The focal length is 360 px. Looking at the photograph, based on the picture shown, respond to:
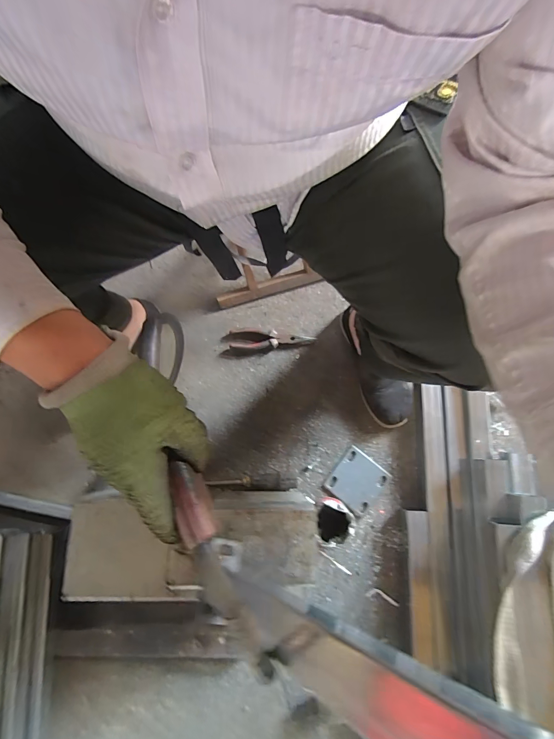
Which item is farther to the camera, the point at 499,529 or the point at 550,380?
the point at 499,529

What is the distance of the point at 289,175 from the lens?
0.933ft

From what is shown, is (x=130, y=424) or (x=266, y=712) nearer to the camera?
(x=130, y=424)

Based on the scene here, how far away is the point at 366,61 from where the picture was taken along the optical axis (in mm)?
170

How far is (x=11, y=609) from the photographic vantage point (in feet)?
1.89

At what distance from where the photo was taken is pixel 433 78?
180 millimetres

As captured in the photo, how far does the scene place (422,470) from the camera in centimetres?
72.9

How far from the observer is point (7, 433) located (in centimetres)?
78.2

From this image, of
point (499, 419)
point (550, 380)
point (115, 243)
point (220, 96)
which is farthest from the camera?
point (499, 419)

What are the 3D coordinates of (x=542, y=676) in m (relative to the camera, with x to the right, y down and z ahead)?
(0.428, 0.495, 0.575)

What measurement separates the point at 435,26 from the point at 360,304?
0.26 m

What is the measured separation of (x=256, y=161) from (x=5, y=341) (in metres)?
0.22

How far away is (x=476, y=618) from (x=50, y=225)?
2.974 ft

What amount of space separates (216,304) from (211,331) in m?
0.07

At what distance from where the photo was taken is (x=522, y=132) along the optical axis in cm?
18.8

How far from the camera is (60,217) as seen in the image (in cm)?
37.9

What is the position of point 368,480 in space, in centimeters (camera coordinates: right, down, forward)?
(19.2, 23.2, 74.7)

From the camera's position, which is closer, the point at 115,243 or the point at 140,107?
the point at 140,107

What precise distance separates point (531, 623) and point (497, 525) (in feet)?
0.53

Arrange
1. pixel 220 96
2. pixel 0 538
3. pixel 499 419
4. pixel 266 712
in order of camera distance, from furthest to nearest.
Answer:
pixel 499 419, pixel 266 712, pixel 0 538, pixel 220 96

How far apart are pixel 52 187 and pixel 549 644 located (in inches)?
37.34

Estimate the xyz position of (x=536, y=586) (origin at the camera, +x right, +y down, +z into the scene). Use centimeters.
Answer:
(43.6, 36.4, 59.8)

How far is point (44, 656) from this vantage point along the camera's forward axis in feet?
2.01
